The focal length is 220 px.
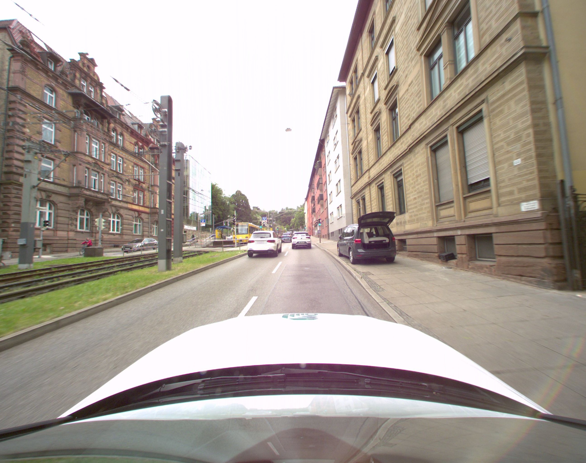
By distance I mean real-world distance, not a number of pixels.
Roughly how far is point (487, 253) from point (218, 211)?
65.4 meters

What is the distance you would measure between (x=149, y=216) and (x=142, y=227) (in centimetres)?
225

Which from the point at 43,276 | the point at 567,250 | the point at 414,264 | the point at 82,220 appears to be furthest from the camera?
the point at 82,220

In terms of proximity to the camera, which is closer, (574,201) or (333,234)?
(574,201)

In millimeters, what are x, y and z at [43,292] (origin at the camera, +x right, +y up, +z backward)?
(-7220, -1765, -6249)

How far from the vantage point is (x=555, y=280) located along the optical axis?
14.6ft

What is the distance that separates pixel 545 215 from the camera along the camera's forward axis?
4.58 m

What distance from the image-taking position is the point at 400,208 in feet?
37.0

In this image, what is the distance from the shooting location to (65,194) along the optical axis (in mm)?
22371

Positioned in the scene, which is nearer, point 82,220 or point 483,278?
point 483,278

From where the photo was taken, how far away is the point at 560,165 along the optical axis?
185 inches

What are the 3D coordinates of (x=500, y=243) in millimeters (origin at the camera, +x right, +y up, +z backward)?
(5144, -342, -5551)

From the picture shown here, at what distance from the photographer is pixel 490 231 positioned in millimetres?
5757

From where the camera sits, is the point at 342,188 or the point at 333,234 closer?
the point at 342,188

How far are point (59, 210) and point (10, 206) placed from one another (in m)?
3.70

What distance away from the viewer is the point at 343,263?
957 cm

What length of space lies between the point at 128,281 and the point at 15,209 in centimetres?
2243

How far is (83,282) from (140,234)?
31678 millimetres

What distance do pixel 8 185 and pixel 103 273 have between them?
19.1 meters

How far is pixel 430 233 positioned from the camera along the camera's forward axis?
8.37 metres

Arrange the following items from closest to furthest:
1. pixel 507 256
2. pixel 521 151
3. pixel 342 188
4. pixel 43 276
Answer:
pixel 521 151
pixel 507 256
pixel 43 276
pixel 342 188

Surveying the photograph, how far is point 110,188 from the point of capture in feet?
94.8

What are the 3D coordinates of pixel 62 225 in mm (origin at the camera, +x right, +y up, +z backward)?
(-23724, 444, -22178)
